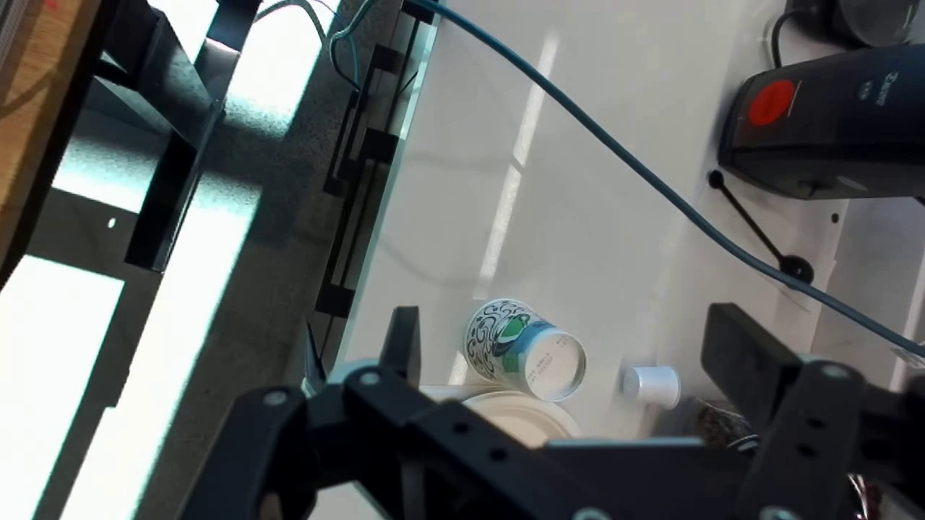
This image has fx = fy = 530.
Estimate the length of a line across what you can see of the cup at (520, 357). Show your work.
Real size ≈ 6.8 cm
Edge pixels: (504, 383), (545, 321)
Size in the image = √((545 − 504)² + (383 − 321)²) = 74 px
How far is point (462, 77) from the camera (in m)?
0.518
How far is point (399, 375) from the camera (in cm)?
12.2
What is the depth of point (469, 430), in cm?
9.1
